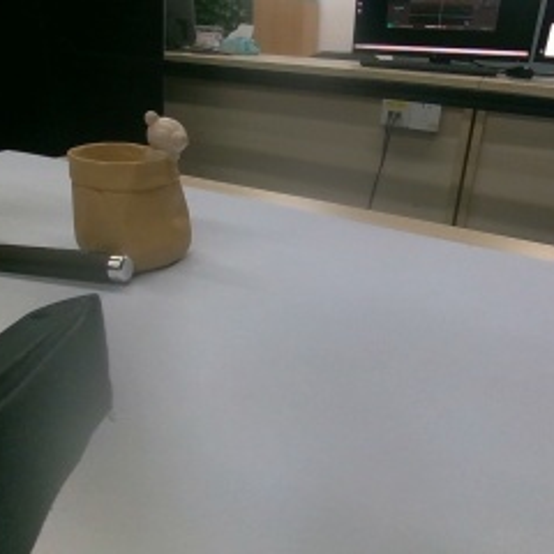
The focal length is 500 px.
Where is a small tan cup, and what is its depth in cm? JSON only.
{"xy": [132, 222], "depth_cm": 33.9}
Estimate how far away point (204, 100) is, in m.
1.68
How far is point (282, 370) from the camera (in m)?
0.26
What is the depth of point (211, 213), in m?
0.47
